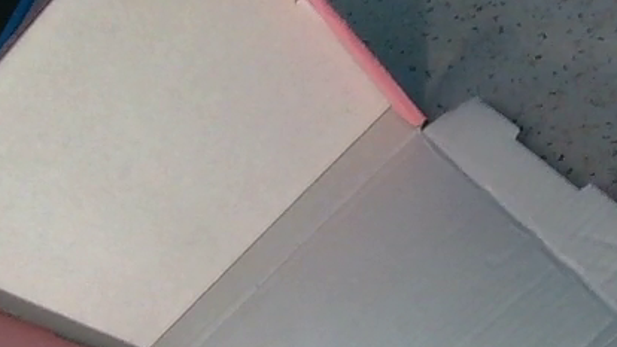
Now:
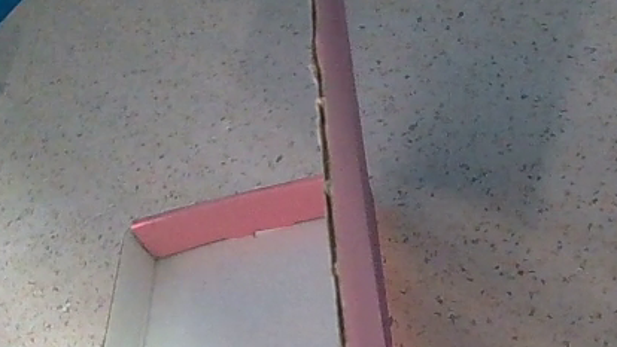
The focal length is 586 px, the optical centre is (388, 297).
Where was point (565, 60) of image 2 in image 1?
out of view
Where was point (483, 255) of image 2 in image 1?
[440, 15]
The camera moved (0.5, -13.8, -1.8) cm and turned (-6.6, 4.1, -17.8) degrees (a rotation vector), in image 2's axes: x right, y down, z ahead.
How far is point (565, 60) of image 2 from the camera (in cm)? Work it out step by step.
In image 1: out of view, so can't triangulate
Estimated depth ~ 31.7 cm
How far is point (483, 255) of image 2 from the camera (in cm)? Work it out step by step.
In image 1: (440, 15)
Lens distortion: small
Without the rotation = (440, 15) rotated by (6.6, -4.1, 17.8) degrees = (499, -44)
Disparity in y = -44 - 255 = -299 px
Pixels from centre = -44 - 297 = -341 px
Depth = (focal length * move down - pixels from centre * move ahead) / disparity = (586 * (-13.8) - (-341) * (-1.8)) / (-299) = (-8086.8 - 613.8) / (-299) = -8700.6 / (-299) = 29.1 cm
